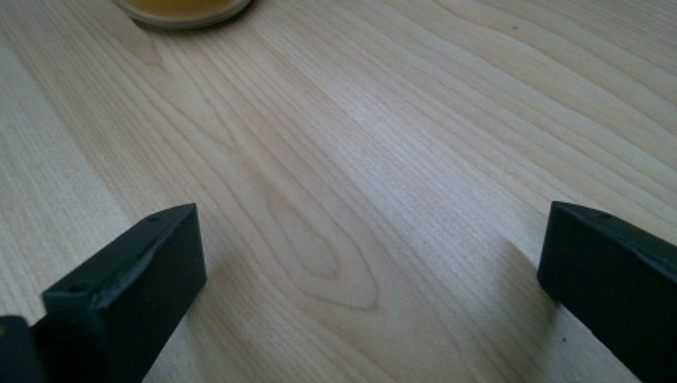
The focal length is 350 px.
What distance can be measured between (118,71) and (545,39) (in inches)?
5.70

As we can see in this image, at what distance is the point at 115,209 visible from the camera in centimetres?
9.3

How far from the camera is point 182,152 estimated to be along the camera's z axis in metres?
0.100

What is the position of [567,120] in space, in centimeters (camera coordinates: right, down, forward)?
(6.9, -2.1, 10.3)

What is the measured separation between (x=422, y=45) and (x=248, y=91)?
6.0 centimetres

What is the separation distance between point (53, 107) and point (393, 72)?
0.109 meters

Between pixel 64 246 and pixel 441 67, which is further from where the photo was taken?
pixel 441 67

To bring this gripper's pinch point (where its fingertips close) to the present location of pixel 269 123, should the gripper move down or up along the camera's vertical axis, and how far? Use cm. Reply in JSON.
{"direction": "up", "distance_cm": 2.7}

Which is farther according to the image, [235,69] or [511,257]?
[235,69]

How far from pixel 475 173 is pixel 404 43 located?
53mm

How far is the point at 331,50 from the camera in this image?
0.385 feet

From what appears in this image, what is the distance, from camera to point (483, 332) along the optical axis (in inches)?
3.05

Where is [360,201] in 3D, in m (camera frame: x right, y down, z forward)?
(0.006, 0.003, 0.092)

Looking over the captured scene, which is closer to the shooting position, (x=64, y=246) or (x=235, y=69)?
(x=64, y=246)

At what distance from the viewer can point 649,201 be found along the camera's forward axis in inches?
3.57

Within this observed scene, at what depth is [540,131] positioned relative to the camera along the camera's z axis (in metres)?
0.101

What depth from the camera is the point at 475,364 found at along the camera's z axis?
0.075 metres

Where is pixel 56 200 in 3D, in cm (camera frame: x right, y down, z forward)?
(-7.7, 0.3, 9.4)

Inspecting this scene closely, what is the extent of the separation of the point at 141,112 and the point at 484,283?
0.358ft

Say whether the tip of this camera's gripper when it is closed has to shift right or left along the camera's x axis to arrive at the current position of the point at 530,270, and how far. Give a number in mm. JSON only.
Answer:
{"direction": "right", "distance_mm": 38}

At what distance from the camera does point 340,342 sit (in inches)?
3.06

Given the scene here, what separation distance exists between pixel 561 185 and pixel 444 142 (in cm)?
3.3

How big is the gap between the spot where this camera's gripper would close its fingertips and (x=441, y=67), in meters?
0.053

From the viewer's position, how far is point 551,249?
73 millimetres

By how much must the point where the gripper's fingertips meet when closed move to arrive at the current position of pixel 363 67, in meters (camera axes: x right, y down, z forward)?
(-0.001, -0.047, 0.001)
